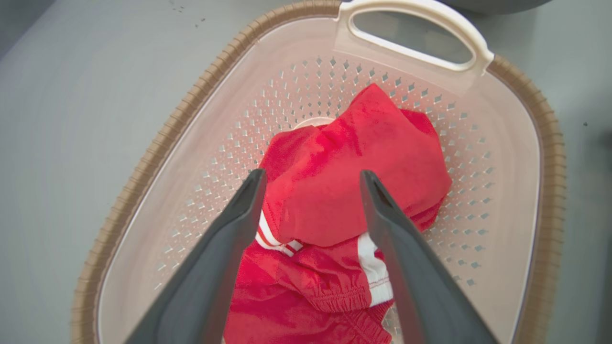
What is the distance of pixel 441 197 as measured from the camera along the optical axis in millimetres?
207

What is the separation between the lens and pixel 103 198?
0.953 ft

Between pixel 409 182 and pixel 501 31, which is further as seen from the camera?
pixel 501 31

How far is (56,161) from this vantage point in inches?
12.15

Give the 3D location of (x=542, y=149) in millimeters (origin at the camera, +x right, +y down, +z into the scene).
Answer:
(152, -10, 144)

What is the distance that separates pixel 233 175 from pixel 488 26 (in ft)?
1.439

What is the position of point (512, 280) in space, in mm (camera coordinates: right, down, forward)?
(124, 69, 135)

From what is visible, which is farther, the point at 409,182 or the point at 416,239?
the point at 409,182

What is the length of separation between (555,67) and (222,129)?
18.66 inches

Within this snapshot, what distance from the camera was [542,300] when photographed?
115 mm

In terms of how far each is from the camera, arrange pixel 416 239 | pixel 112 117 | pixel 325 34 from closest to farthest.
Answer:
1. pixel 416 239
2. pixel 325 34
3. pixel 112 117

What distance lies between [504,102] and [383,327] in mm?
203

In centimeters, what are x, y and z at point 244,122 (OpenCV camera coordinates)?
(-5.3, -3.7, 20.2)

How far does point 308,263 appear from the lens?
190 mm

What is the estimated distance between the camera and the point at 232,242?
0.237 feet

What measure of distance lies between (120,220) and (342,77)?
0.203 m

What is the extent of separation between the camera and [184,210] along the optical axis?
0.175m

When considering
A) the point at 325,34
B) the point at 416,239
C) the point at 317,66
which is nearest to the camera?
the point at 416,239

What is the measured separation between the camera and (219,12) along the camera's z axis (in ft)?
1.241

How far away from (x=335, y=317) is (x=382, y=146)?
148 mm

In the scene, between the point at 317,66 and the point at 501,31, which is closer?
the point at 317,66

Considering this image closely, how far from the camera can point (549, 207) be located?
0.429ft

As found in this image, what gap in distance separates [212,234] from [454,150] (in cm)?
22.4
